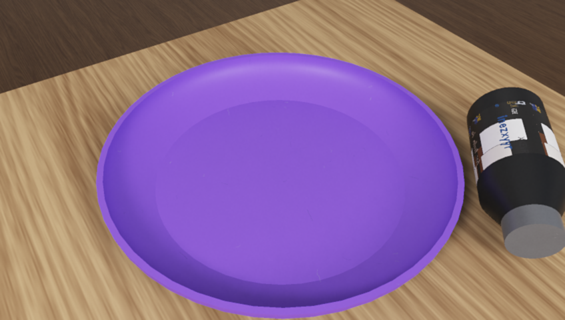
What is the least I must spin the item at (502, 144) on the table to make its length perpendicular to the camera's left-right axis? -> ~9 deg
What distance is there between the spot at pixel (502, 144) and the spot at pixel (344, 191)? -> ~96 mm
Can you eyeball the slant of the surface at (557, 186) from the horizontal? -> ~39 deg
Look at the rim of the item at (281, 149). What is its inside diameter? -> ~211 mm
